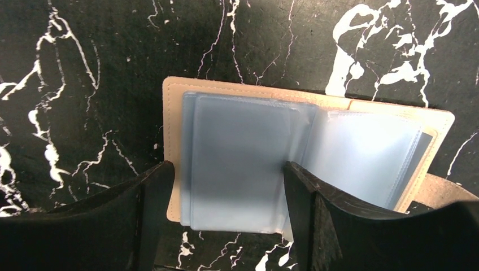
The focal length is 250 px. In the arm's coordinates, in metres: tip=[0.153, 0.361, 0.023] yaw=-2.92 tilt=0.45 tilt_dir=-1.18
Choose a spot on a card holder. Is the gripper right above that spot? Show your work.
Card holder: pixel (305, 141)
Going straight down, the gripper lands at: (227, 165)
Error right in the picture ≈ 0.047 m
Error up in the picture ≈ 0.016 m
Picture right, in the arm's axes = (cos(yaw), sin(yaw)) = (cos(-2.92), sin(-2.92)) = (-0.976, -0.220)
Picture up, in the arm's axes = (-sin(yaw), cos(yaw)) = (0.220, -0.976)
Move = error right × picture right + error up × picture up = 0.047 × (-0.976, -0.220) + 0.016 × (0.220, -0.976) = (-0.042, -0.026) m
Goal = tip + move = (0.153, 0.361) + (-0.042, -0.026) = (0.111, 0.335) m
Distance to move = √((-0.042)² + (-0.026)²) = 0.049 m
Lined up (within 0.02 m)? 0.049 ≥ 0.02, so no
